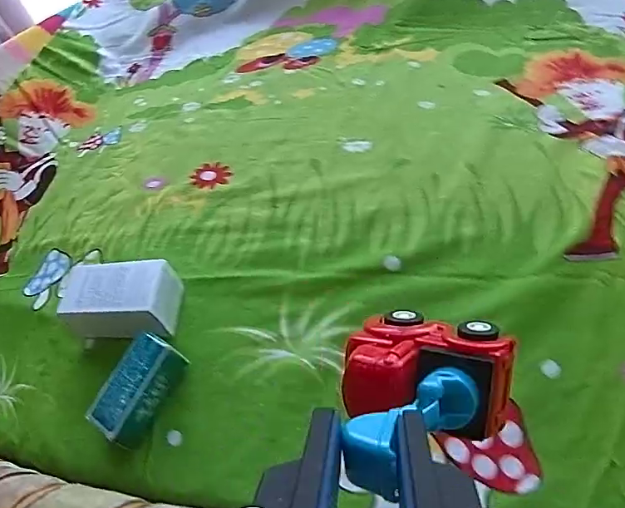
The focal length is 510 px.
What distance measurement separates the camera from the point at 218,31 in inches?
24.09

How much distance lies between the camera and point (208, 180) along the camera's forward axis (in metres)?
0.430

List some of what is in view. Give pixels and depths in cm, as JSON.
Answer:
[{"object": "red toy car", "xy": [413, 363], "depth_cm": 14.4}, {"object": "teal box", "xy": [139, 388], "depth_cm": 29.1}]

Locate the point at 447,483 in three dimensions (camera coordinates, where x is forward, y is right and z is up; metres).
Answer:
(0.084, 0.024, -0.042)

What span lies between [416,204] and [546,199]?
0.093 m

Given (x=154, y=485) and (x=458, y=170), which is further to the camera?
(x=458, y=170)

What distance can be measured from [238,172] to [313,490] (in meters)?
0.363

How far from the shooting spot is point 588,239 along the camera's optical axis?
300 mm

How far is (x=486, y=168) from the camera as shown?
361mm

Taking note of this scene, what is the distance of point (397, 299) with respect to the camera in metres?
0.313

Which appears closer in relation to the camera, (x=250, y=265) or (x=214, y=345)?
(x=214, y=345)

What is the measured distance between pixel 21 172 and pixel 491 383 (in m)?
0.557

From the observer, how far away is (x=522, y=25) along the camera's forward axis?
0.473 metres

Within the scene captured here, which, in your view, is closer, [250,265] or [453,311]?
[453,311]

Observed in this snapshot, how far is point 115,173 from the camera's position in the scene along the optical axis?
0.479 meters

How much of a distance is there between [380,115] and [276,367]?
0.237 metres

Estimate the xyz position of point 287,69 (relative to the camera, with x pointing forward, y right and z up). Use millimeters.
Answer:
(514, -29, 193)

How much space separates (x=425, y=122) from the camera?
408 millimetres
